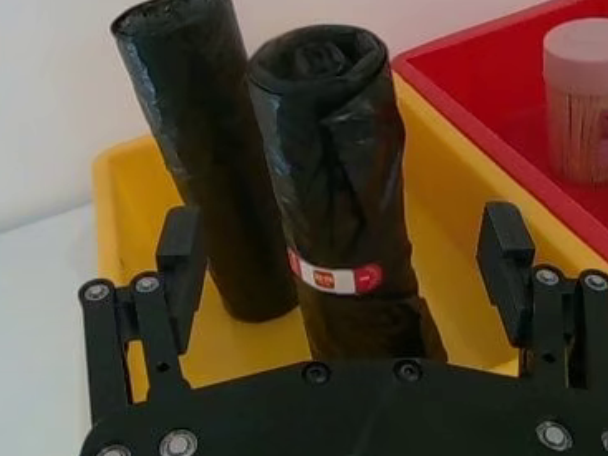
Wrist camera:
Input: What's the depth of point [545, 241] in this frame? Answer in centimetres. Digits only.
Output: 26.2
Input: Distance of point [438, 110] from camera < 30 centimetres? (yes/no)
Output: no
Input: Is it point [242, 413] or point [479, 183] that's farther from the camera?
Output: point [479, 183]
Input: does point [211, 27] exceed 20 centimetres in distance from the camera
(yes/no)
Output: yes
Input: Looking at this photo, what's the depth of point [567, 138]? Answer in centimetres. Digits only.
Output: 38.0
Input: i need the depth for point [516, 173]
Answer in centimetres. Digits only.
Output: 30.3
